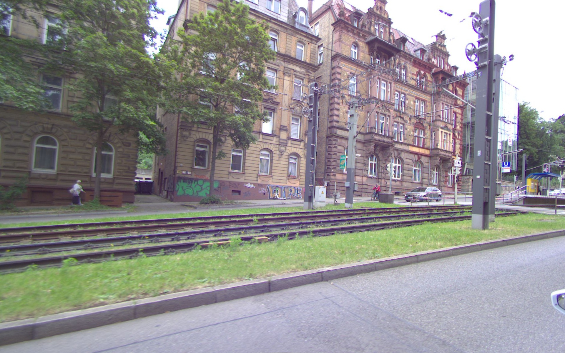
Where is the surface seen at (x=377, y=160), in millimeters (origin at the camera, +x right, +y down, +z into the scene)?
(10809, -1994, 33863)

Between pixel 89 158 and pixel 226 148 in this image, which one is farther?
pixel 226 148

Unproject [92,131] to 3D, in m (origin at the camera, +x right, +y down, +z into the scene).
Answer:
(-12.54, -2.93, 18.89)

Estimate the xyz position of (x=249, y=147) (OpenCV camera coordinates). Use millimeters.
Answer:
(-3044, -2586, 24845)

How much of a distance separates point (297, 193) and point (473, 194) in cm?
1913

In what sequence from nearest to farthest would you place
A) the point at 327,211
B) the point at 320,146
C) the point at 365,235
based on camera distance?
the point at 365,235
the point at 327,211
the point at 320,146

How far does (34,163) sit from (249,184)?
47.0ft

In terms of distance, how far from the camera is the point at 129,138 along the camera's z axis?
65.5 ft

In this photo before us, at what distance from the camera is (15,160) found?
16.9 metres

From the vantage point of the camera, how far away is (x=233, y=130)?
19.9 m

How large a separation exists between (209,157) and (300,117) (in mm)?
9837

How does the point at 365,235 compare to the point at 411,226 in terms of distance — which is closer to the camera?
the point at 365,235

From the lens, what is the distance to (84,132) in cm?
1866

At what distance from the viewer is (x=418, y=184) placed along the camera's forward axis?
3820 cm

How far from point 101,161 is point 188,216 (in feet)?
38.5

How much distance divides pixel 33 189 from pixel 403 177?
3535 cm

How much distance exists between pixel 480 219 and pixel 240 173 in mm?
18330

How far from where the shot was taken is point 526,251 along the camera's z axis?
6353 millimetres

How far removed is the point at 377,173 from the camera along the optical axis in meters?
33.8

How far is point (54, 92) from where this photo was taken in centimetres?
1822

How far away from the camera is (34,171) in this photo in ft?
57.0

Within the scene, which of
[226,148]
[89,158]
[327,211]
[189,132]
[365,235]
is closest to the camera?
[365,235]

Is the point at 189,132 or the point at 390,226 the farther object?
the point at 189,132
